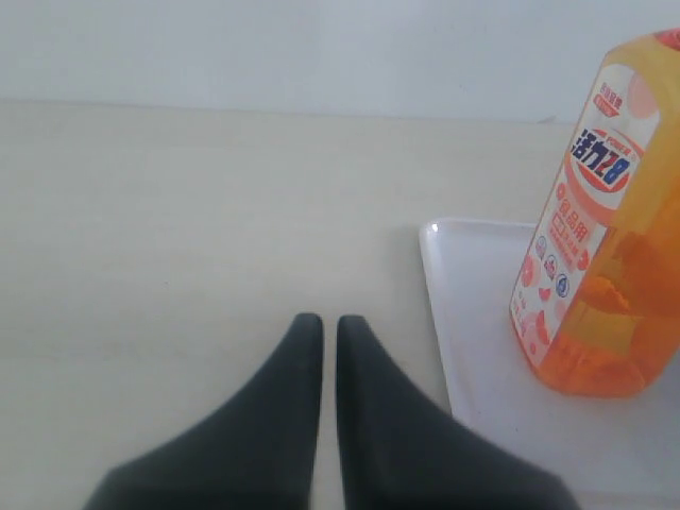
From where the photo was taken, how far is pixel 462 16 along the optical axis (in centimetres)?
63.4

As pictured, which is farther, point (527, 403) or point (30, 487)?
point (527, 403)

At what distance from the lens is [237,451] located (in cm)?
6.2

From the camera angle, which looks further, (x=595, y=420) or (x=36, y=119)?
(x=36, y=119)

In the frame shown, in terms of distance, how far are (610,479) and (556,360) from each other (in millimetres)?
68

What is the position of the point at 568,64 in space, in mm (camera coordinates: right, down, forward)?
(297, -215, 678)

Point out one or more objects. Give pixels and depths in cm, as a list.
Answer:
- bottle (606,223): 26.7 cm
- tray (473,320): 39.1 cm

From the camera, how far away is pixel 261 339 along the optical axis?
362 millimetres

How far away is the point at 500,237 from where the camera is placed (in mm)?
486

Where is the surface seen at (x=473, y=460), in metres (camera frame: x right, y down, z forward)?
(0.016, 0.027, 0.061)

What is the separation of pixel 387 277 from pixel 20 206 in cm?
33.6

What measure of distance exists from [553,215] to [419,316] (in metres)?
0.127

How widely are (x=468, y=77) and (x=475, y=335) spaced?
415mm

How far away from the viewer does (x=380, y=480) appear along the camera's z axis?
5.5cm

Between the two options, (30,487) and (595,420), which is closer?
(30,487)

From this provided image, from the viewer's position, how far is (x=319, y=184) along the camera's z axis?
0.548m

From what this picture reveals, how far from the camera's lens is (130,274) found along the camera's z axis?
1.342 ft

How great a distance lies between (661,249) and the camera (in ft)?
0.867
